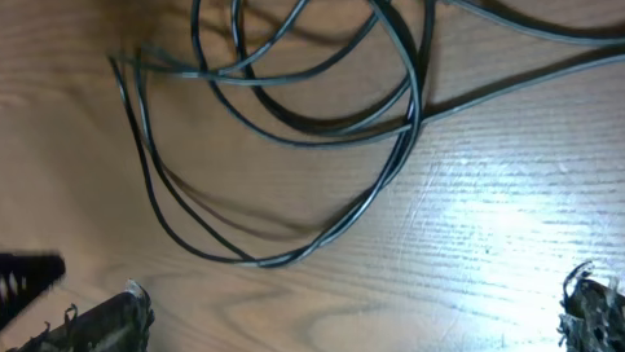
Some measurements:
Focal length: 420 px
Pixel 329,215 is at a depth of 282 mm.
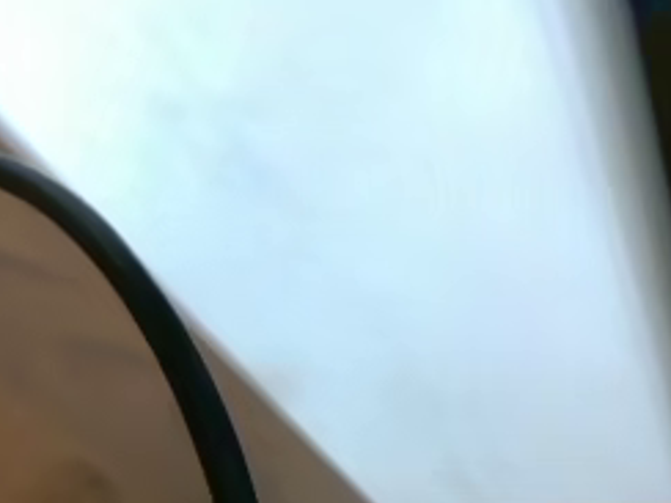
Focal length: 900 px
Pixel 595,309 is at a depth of 718 mm.
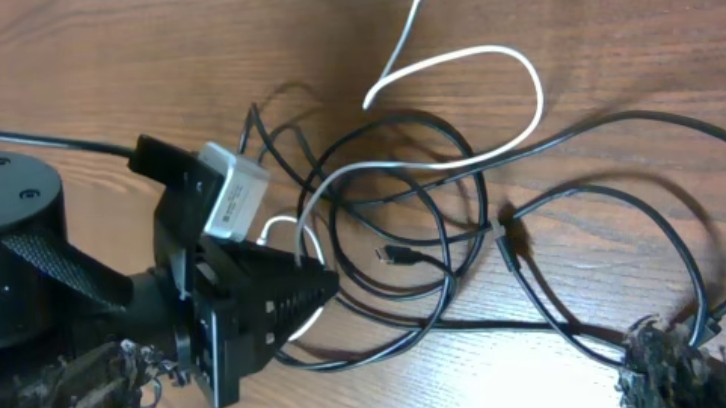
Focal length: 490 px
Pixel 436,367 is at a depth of 348 mm.
